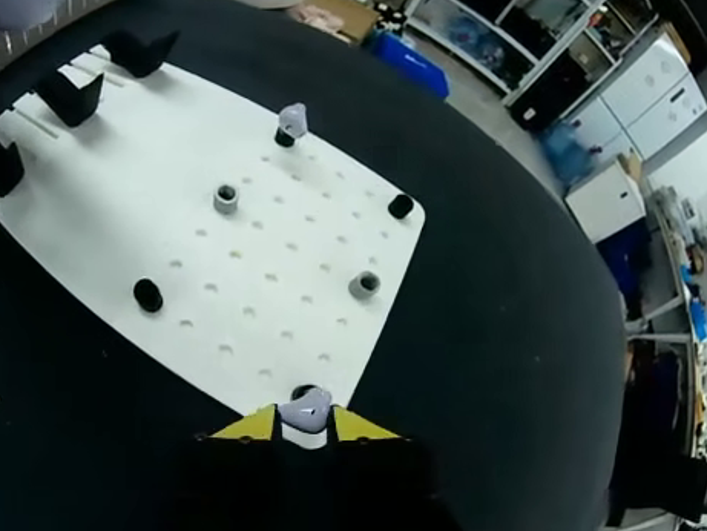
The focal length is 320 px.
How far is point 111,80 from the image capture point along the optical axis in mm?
151

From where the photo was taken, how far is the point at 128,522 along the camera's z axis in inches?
3.17

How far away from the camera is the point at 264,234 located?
154 mm

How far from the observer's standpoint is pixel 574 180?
2269mm

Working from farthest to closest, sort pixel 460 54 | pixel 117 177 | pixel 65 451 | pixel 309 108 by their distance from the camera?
pixel 460 54 → pixel 309 108 → pixel 117 177 → pixel 65 451

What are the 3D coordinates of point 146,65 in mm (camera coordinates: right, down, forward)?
(-128, -136, 150)

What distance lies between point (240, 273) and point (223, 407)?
61 millimetres

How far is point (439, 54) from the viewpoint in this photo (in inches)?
93.95

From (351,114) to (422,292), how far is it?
0.146 meters

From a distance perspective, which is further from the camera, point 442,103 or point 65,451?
point 442,103

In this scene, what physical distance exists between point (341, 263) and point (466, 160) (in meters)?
0.186

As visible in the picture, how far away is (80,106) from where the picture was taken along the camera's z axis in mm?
113

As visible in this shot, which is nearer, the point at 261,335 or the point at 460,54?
the point at 261,335

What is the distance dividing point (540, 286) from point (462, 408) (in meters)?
0.148

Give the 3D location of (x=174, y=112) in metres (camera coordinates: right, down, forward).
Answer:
(-0.106, -0.097, 0.161)

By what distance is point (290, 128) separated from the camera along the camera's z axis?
156 mm

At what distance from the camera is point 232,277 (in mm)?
139

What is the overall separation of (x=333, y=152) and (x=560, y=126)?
3015mm

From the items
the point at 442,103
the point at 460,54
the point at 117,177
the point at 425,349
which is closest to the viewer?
the point at 117,177

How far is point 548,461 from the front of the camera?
0.189 metres

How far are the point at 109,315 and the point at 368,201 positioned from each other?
5.96 inches

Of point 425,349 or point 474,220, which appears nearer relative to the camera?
point 425,349

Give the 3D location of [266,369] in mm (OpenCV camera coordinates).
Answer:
(-37, 44, 129)
